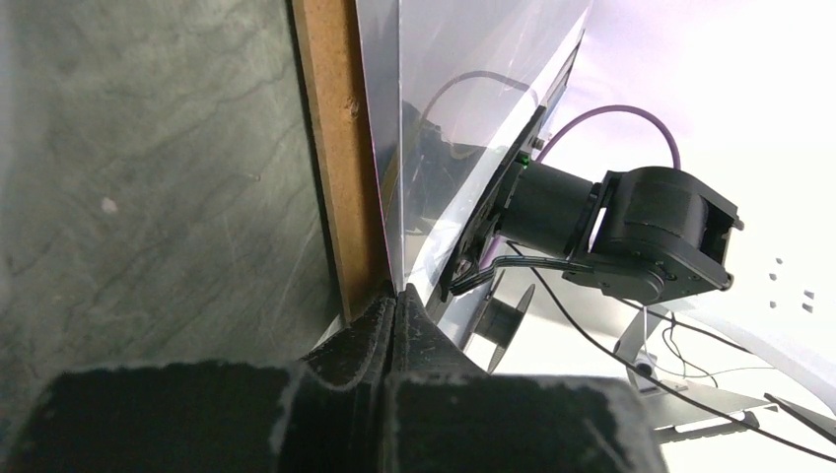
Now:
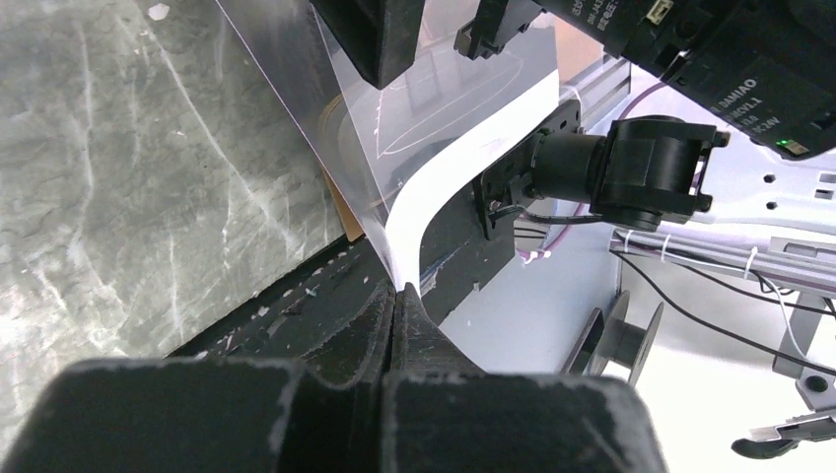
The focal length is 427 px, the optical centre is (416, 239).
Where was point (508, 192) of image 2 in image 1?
[478, 245]
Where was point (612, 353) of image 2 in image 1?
[484, 330]
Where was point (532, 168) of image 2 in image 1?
[504, 209]
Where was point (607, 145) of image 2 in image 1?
[602, 196]
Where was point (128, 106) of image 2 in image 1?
out of view
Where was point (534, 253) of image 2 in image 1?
hidden
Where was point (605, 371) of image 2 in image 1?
[471, 345]
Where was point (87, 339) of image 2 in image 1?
out of view
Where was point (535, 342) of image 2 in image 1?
hidden
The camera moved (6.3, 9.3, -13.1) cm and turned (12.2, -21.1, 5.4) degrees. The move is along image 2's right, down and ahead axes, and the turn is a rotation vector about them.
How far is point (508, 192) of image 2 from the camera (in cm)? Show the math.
Same point in image 1: (478, 245)
Lens distortion: small
Without the rotation = (478, 245) rotated by (-12.2, 21.1, -5.4) degrees = (666, 331)
Disparity in x = 666 − 508 = 158 px
Pixels from centre = 666 − 416 = 250 px
Depth = (focal length × move right − pixels from centre × move ahead) ÷ disparity = (427 × 6.3 − 250 × (-13.1)) ÷ 158 = (2690.1 − (-3275)) ÷ 158 = 5965.1 ÷ 158 = 37.8 cm
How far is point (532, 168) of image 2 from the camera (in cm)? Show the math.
Same point in image 1: (504, 209)
Lens distortion: small
Without the rotation = (504, 209) rotated by (-12.2, 21.1, -5.4) degrees = (693, 286)
Disparity in x = 693 − 532 = 161 px
Pixels from centre = 693 − 416 = 277 px
Depth = (focal length × move right − pixels from centre × move ahead) ÷ disparity = (427 × 6.3 − 277 × (-13.1)) ÷ 161 = (2690.1 − (-3628.7)) ÷ 161 = 6318.8 ÷ 161 = 39.2 cm
